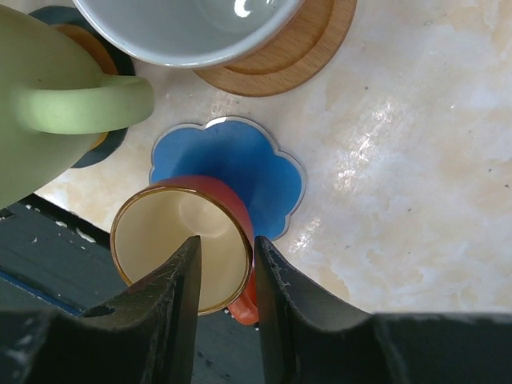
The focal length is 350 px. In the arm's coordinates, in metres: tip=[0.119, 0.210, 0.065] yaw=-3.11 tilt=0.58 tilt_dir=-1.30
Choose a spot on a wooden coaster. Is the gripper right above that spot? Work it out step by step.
Wooden coaster: at (278, 68)
Going straight down, the gripper lands at: (243, 202)
Gap right in the image ≈ 0.016 m
Gap up in the image ≈ 0.073 m
Image right, in the arm's axes = (cos(yaw), sin(yaw)) = (cos(-3.11), sin(-3.11)) = (-1.000, -0.032)
Image up, in the arm's axes = (-sin(yaw), cos(yaw)) = (0.032, -1.000)
Move = gap right * image right + gap up * image up = 0.016 * (-1.000, -0.032) + 0.073 * (0.032, -1.000) = (-0.014, -0.074) m
Goal = tip + move = (0.119, 0.210) + (-0.014, -0.074) = (0.105, 0.136) m
Distance to move = sqrt((-0.014)^2 + (-0.074)^2) = 0.075 m
Lined up (within 0.02 m)? 0.075 >= 0.02, so no
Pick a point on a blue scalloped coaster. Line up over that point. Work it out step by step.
Blue scalloped coaster: at (228, 151)
Going straight down, the gripper lands at: (243, 202)
Gap right in the image ≈ -0.009 m
Gap up in the image ≈ 0.030 m
Image right, in the arm's axes = (cos(yaw), sin(yaw)) = (cos(-3.11), sin(-3.11)) = (-1.000, -0.032)
Image up, in the arm's axes = (-sin(yaw), cos(yaw)) = (0.032, -1.000)
Move = gap right * image right + gap up * image up = -0.009 * (-1.000, -0.032) + 0.030 * (0.032, -1.000) = (0.010, -0.030) m
Goal = tip + move = (0.119, 0.210) + (0.010, -0.030) = (0.129, 0.180) m
Distance to move = sqrt(0.010^2 + (-0.030)^2) = 0.032 m
Lined up already (within 0.02 m)? 0.032 >= 0.02, so no
